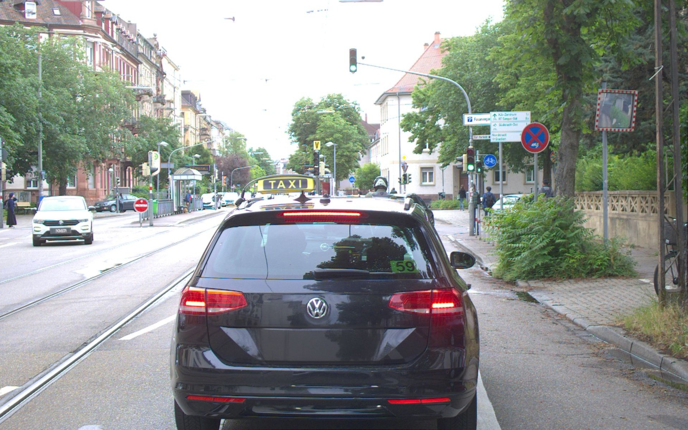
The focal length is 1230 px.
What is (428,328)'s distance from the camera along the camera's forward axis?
20.7 ft

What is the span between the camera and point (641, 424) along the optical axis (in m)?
8.47

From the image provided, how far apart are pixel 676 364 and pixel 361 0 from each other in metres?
36.1

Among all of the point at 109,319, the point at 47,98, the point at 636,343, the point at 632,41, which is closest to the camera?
the point at 636,343

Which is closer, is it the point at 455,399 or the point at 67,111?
the point at 455,399

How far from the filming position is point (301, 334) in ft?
20.9

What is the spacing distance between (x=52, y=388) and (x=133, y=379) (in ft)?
2.12

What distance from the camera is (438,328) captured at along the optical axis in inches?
252

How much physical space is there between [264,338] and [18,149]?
2665 inches

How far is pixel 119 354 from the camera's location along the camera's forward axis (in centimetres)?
1171

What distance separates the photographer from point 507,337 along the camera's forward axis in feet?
44.3

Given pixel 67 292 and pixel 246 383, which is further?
pixel 67 292

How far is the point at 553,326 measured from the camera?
14.7 m

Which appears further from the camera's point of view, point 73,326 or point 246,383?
point 73,326

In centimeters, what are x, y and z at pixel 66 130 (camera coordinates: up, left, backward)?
(512, 1779, -7945)

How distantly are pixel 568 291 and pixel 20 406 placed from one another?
1274cm

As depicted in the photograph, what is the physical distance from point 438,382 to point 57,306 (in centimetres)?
1103

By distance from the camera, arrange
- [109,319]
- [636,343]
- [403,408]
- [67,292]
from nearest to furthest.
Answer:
[403,408] → [636,343] → [109,319] → [67,292]

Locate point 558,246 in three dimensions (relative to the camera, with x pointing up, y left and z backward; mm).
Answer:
(-637, -3848, -21785)

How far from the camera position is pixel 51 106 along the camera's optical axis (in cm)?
7421

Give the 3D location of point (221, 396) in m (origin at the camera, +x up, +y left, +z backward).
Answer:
(-0.95, 0.62, -6.32)

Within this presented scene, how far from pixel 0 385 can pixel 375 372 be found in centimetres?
463

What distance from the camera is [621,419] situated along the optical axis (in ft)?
28.6
